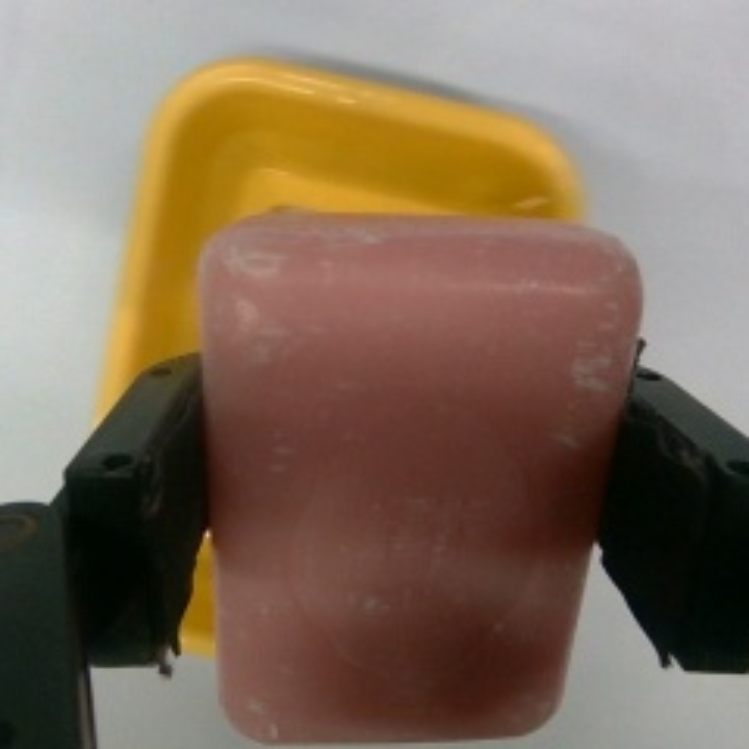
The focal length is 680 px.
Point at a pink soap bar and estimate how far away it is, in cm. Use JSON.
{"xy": [422, 338], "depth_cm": 7.2}
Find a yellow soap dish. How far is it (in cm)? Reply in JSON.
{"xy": [279, 135], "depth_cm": 15.4}
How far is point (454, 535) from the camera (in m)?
0.078
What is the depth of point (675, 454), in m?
0.072
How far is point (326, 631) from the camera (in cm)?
8.1
